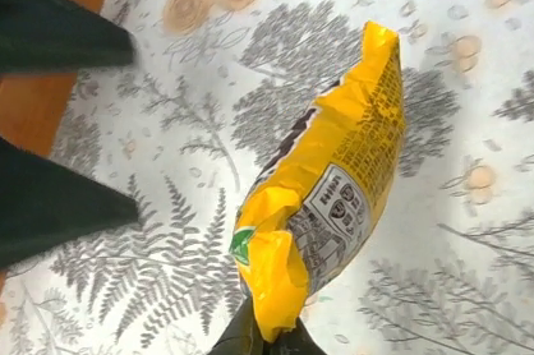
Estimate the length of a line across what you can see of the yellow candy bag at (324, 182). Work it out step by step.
Physical size: about 3.3 cm
Edges: (278, 150), (378, 219)
Apparent size = sqrt((378 - 278)^2 + (219 - 150)^2) = 121 px
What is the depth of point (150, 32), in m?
0.353
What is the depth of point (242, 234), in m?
0.122
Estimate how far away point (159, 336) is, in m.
0.306
